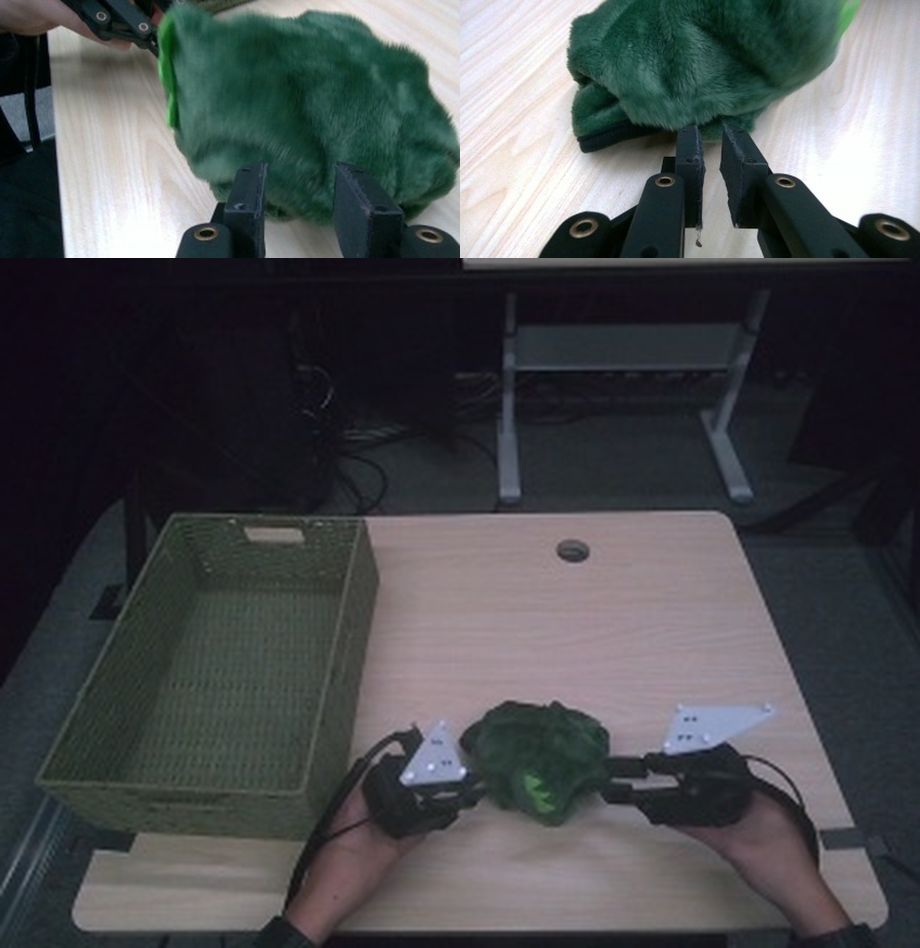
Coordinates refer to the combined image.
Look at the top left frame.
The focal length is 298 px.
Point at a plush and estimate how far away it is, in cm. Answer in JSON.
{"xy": [310, 102], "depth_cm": 13.7}
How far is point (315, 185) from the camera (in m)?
0.133
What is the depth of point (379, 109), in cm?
13.8
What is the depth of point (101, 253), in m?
0.177
